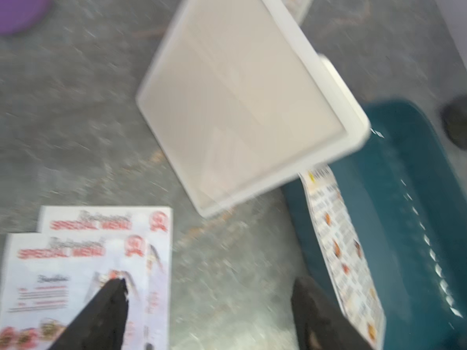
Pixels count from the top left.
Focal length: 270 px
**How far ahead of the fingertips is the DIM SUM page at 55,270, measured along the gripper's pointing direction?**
129 millimetres forward.

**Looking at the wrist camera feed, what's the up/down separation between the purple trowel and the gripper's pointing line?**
Looks like 86 millimetres up.

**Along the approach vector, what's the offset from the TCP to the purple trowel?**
That'd be 315 millimetres.

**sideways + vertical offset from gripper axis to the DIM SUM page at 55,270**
Shift 155 millimetres left and 148 millimetres down.

